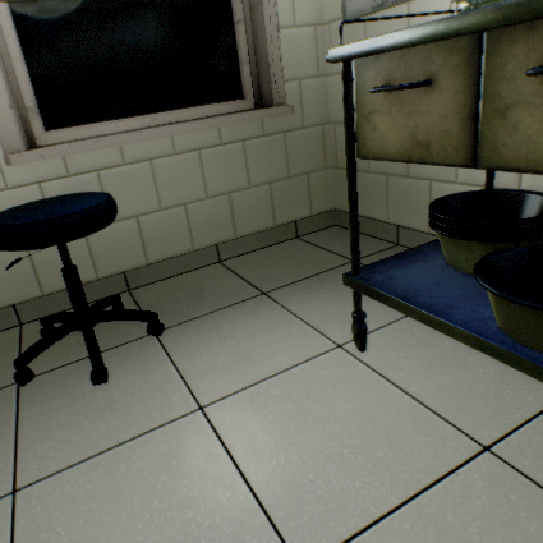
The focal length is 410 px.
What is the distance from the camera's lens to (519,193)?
1257mm

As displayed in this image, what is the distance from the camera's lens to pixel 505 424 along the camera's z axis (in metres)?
1.07

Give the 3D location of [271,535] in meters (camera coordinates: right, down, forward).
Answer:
(-0.01, 0.52, 0.85)

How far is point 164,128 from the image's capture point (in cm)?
175

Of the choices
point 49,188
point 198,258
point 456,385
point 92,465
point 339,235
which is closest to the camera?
point 92,465

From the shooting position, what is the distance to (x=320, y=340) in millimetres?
1449

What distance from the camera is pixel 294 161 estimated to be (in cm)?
227

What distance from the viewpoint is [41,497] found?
3.14ft

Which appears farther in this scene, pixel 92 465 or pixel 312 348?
pixel 312 348

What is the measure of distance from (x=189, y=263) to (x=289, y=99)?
1018 mm

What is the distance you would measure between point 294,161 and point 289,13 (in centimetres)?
73

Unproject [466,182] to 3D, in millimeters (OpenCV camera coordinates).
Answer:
(778, -369, 1736)

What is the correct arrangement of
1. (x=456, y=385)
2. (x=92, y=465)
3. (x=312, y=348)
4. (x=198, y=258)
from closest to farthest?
(x=92, y=465) < (x=456, y=385) < (x=312, y=348) < (x=198, y=258)

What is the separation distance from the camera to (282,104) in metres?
2.10

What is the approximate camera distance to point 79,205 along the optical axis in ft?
4.04

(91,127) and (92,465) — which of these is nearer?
(92,465)

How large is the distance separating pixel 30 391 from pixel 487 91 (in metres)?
1.51

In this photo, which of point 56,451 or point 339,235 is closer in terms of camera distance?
point 56,451

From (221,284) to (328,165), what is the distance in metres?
1.00

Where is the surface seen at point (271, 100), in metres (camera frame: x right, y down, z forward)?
(-0.01, -0.89, 2.08)

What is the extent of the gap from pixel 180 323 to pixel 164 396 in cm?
43

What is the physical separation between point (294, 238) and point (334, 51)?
1435 mm

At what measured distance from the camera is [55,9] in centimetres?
157
